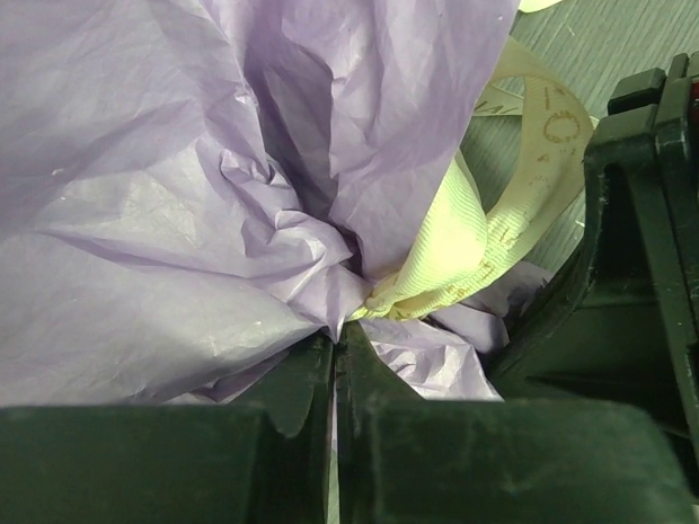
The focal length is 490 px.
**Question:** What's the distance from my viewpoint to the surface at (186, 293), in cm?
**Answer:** about 13.6 cm

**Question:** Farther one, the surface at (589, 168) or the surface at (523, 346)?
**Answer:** the surface at (523, 346)

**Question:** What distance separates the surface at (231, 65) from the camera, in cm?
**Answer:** about 14.1 cm

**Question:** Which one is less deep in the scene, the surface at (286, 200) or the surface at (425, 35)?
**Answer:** the surface at (425, 35)

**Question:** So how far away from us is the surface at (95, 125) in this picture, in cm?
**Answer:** about 14.2 cm

